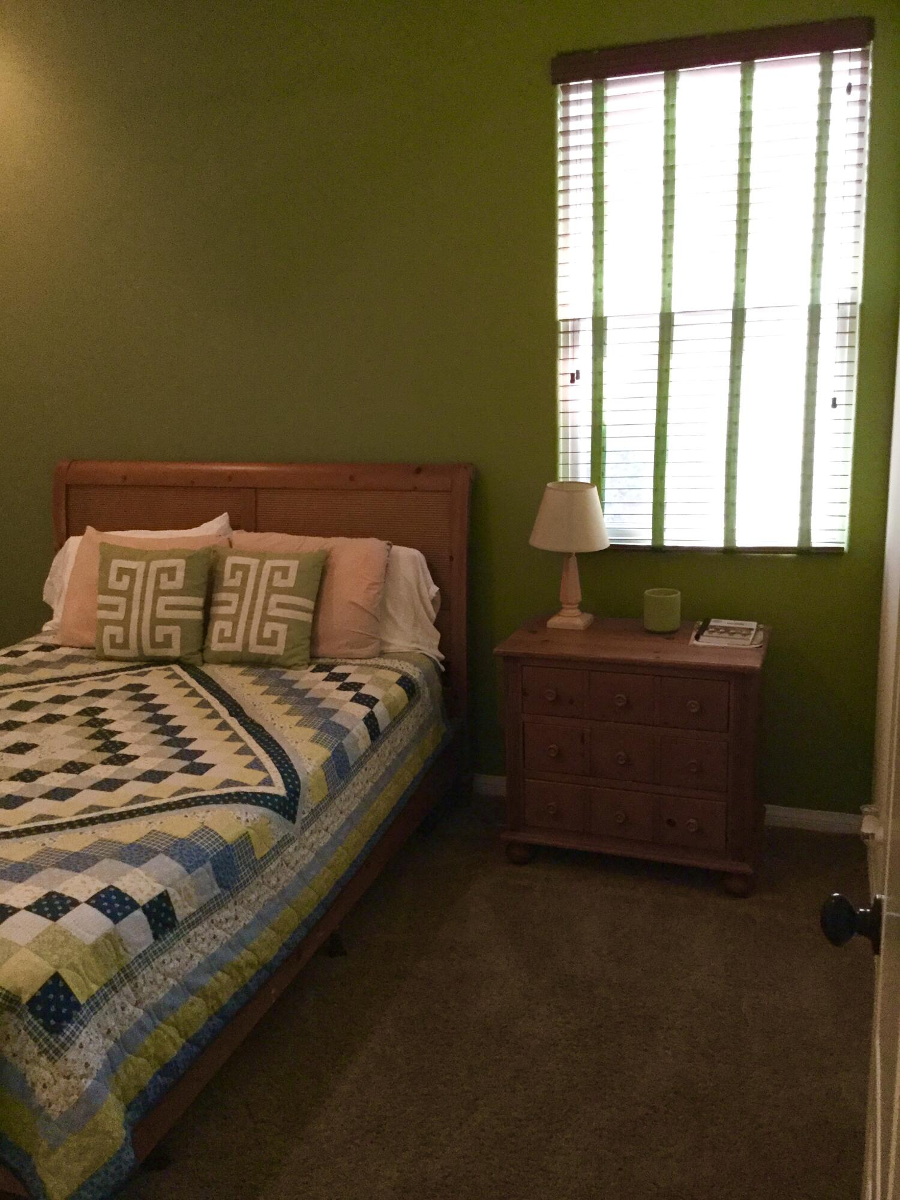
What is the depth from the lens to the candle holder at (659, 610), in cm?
335.4
